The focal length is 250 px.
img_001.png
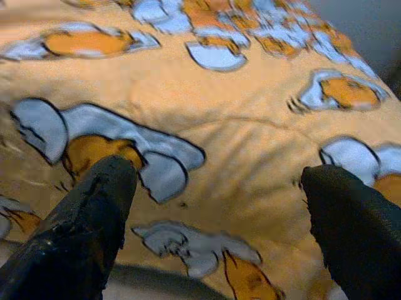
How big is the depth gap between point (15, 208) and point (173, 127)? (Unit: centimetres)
Around 12.8 centimeters, I think.
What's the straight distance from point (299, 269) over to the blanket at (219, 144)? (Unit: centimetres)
I get 27.8 centimeters.
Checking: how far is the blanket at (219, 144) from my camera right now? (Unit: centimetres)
Estimated at 39.8 centimeters.
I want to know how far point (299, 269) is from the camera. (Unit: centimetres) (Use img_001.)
Depth: 45.2 centimeters.
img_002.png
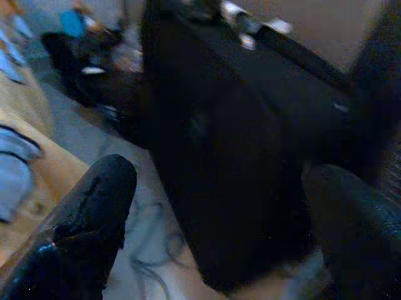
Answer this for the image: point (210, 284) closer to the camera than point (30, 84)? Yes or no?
no
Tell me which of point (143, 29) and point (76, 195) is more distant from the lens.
Farther: point (143, 29)
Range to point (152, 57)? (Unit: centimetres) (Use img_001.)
The camera is 46.8 centimeters from point (152, 57).
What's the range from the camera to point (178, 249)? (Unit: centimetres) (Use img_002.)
I'd estimate 80.3 centimeters.
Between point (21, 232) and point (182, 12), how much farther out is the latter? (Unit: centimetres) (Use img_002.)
It's 22.8 centimeters farther away.
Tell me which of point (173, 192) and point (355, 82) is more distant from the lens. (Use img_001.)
It would be point (355, 82).
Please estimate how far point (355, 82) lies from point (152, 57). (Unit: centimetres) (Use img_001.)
Roughly 45.8 centimeters in a straight line.
